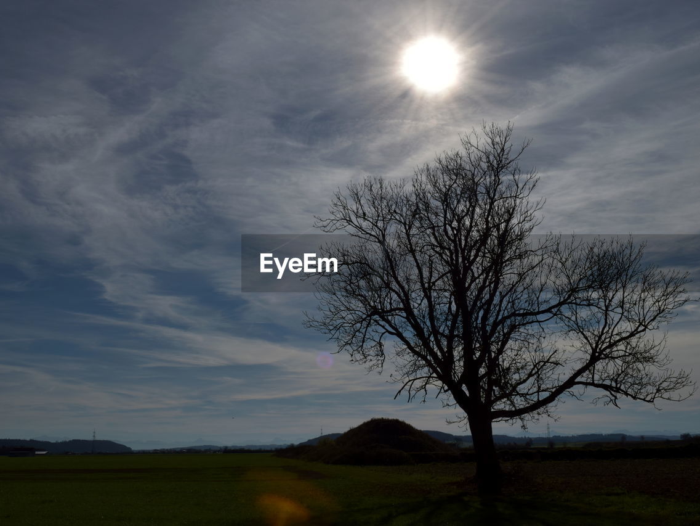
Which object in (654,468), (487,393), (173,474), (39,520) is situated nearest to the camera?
(39,520)

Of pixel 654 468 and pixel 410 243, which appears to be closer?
pixel 410 243

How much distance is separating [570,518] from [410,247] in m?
14.5

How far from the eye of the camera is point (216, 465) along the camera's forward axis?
2949 inches

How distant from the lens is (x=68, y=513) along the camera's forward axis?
77.9 feet

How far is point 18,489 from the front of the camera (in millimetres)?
36874

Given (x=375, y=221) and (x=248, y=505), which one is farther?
(x=375, y=221)

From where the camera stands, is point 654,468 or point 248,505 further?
point 654,468

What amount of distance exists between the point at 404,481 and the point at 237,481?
13.6m

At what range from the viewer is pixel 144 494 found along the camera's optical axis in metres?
32.4

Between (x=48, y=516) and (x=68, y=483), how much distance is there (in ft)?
71.5

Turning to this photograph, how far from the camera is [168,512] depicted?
23652 millimetres

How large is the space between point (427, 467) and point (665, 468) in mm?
22642

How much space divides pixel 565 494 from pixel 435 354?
770 cm

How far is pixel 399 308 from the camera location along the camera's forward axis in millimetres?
28401

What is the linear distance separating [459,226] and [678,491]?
1385 cm

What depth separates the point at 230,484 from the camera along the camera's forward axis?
1532 inches

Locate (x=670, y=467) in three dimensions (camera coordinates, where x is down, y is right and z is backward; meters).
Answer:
(12.30, 19.32, -35.21)

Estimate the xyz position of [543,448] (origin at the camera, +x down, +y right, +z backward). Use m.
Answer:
(19.45, 20.36, -61.45)

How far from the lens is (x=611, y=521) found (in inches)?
666

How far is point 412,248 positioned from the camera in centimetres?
2886

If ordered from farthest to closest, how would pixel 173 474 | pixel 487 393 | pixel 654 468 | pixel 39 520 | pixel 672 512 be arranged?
1. pixel 173 474
2. pixel 654 468
3. pixel 487 393
4. pixel 39 520
5. pixel 672 512

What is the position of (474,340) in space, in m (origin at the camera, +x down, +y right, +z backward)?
(3.51, 5.70, -26.72)
